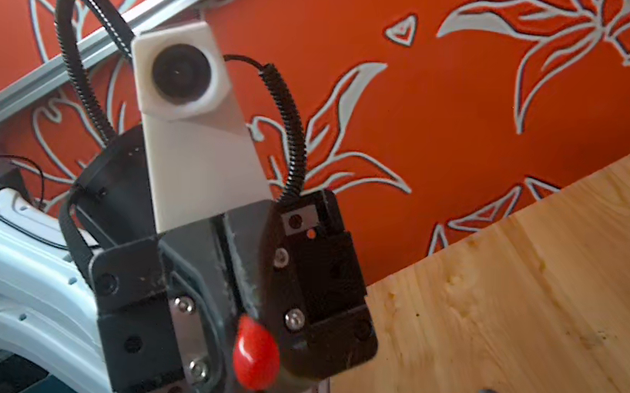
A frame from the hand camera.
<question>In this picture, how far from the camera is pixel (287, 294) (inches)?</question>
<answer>approximately 8 in</answer>
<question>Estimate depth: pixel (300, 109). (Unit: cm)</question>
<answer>approximately 67 cm</answer>
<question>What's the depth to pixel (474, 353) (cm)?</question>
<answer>approximately 52 cm</answer>
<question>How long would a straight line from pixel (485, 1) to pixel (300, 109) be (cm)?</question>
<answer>approximately 27 cm</answer>
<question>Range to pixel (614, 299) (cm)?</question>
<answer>approximately 48 cm</answer>
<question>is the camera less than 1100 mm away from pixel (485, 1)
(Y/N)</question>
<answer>Y</answer>
